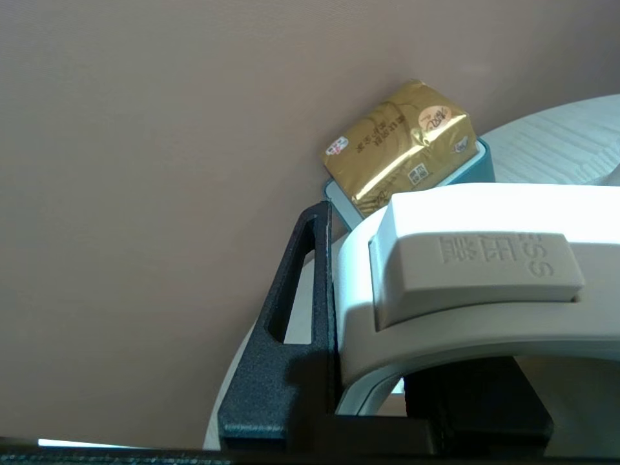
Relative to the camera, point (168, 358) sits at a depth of 24 inches.
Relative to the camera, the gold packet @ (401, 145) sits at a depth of 16 inches.
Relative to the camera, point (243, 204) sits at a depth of 20 inches.
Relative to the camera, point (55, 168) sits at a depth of 15 inches.
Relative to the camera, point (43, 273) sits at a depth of 17 inches.
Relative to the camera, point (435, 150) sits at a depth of 16 inches.
